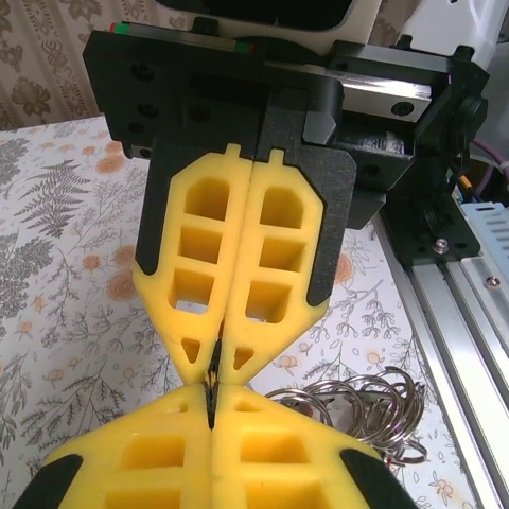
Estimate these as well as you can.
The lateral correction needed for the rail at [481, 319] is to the right.
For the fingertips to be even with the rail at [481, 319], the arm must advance 21.0cm.
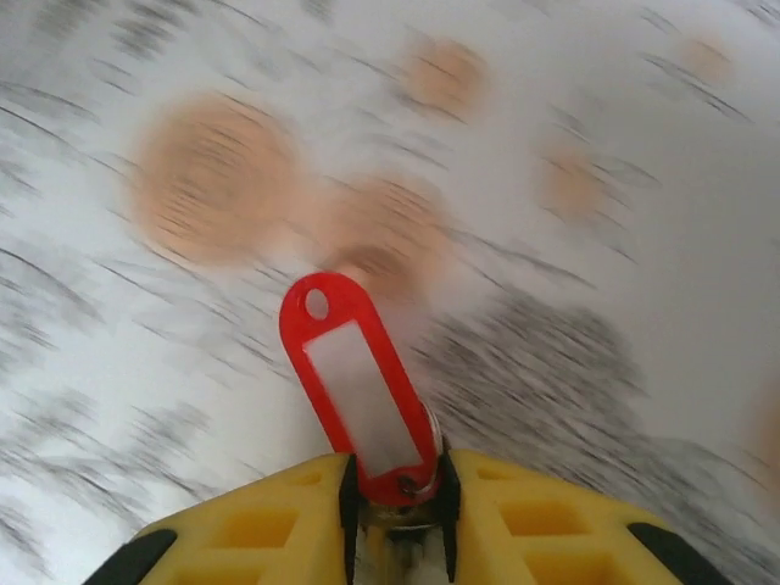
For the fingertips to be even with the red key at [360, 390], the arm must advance 0.7cm.
